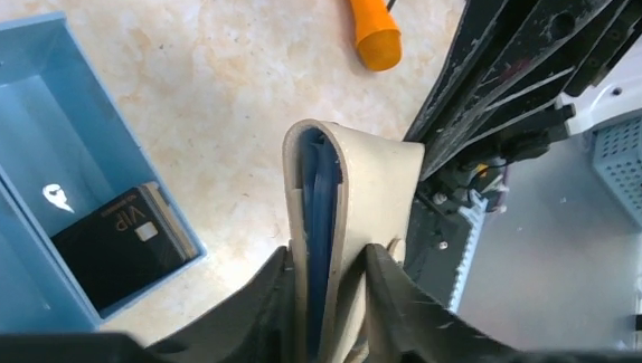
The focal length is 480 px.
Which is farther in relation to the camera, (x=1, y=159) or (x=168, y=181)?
(x=168, y=181)

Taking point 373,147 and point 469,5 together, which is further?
point 469,5

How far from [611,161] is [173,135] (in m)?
0.71

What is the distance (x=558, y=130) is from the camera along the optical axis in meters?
0.46

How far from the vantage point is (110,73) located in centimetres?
37.0

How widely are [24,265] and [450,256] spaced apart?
0.41m

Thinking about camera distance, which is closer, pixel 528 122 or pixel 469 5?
pixel 469 5

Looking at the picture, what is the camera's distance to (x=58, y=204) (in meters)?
0.32

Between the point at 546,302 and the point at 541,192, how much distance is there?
157mm

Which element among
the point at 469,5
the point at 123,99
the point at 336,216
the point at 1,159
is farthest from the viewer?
the point at 123,99

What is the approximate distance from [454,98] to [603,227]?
28.65 inches

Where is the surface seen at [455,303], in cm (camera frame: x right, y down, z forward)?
(14.7, 13.3, 51.9)

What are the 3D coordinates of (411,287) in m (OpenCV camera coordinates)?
(0.020, 0.023, 0.105)

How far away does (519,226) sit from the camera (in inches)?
24.98

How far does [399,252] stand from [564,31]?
96mm

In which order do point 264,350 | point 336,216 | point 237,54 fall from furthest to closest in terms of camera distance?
point 237,54 > point 336,216 > point 264,350

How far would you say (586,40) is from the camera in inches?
7.26

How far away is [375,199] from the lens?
14.1 centimetres

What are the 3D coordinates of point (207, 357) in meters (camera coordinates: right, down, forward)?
(-0.016, 0.025, 0.067)

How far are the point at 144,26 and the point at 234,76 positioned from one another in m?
0.08

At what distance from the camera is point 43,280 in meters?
0.28

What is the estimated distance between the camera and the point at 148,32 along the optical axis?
39.7 centimetres

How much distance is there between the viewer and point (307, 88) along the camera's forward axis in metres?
0.48
